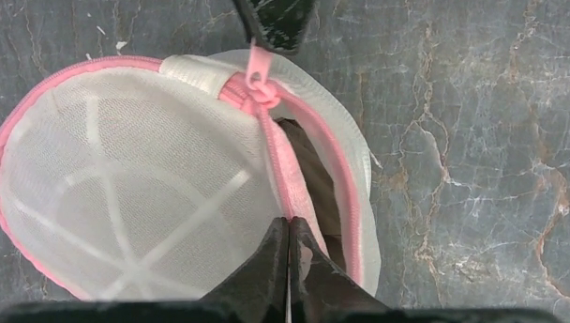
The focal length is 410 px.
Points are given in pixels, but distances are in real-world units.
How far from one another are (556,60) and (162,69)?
0.682 feet

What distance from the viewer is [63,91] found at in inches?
6.21

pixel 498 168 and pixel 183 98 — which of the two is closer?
pixel 183 98

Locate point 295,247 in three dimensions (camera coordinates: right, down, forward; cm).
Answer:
(0.3, 2.3, 11.0)

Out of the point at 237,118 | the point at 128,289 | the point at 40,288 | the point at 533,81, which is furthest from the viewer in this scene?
the point at 40,288

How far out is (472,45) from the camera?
228 mm

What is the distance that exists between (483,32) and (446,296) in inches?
6.09

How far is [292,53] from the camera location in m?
0.131

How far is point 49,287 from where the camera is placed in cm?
29.4

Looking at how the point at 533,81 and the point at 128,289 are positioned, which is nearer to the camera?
the point at 128,289

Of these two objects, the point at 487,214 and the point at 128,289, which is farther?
the point at 487,214

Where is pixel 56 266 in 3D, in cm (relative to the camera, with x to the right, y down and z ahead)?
(-10.3, 4.7, 18.4)

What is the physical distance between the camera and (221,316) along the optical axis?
0.033 metres

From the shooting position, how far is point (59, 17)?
0.279 metres

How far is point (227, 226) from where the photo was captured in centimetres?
15.5

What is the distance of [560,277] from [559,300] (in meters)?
0.014

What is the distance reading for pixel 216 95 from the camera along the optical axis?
14.1 centimetres

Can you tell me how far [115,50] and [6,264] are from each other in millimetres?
179

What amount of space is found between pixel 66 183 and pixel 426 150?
0.611 feet

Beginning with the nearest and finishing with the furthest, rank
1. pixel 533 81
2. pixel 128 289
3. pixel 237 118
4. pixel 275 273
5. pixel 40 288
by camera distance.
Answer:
pixel 275 273 < pixel 237 118 < pixel 128 289 < pixel 533 81 < pixel 40 288

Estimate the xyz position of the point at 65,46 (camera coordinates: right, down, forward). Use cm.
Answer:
(-14.9, -7.8, 27.9)

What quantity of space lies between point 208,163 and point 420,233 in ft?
0.483

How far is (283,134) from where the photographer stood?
0.468 ft
